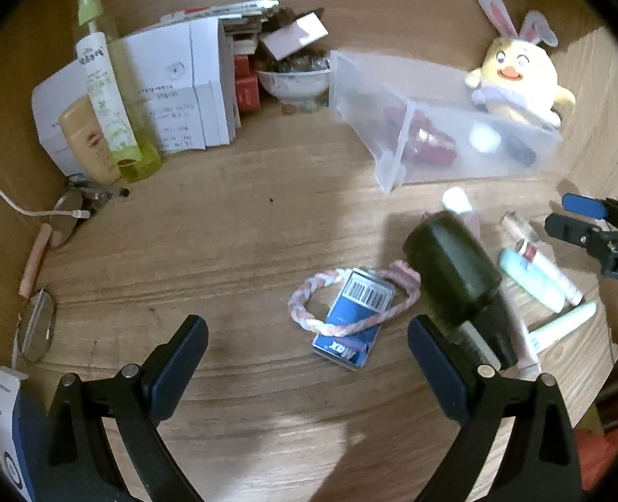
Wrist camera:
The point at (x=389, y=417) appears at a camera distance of 10 centimeters.
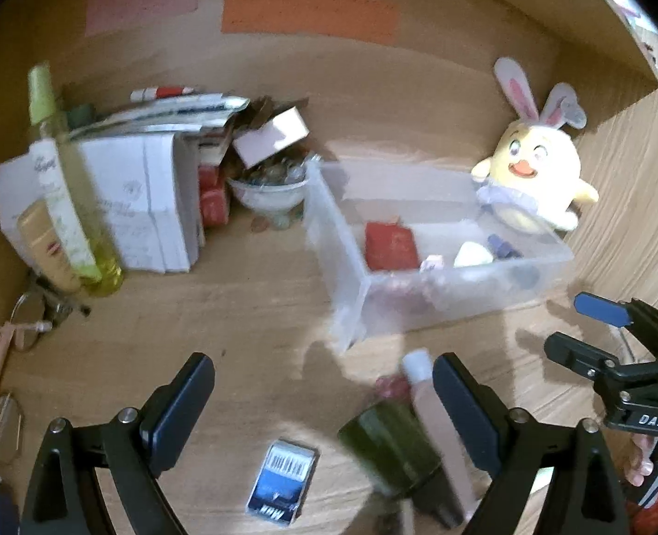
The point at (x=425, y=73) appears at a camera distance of 31 centimeters.
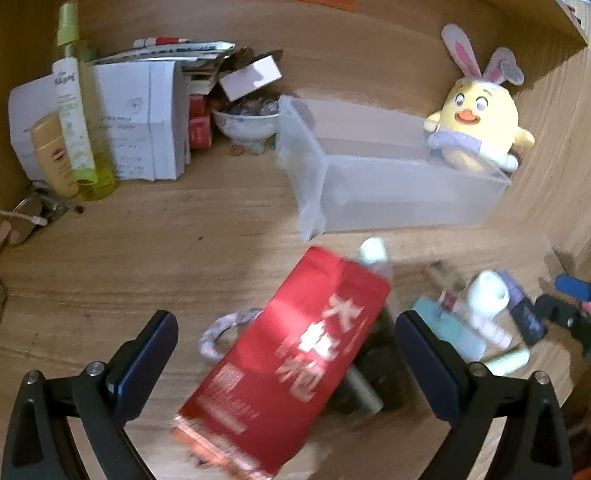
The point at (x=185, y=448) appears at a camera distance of 10 centimeters.
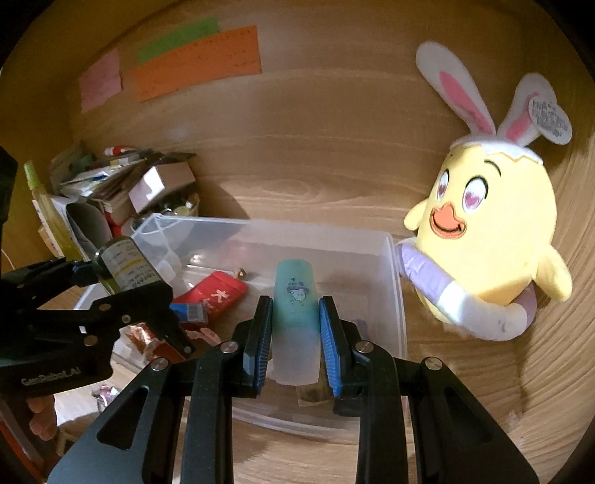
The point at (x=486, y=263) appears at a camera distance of 12 centimeters.
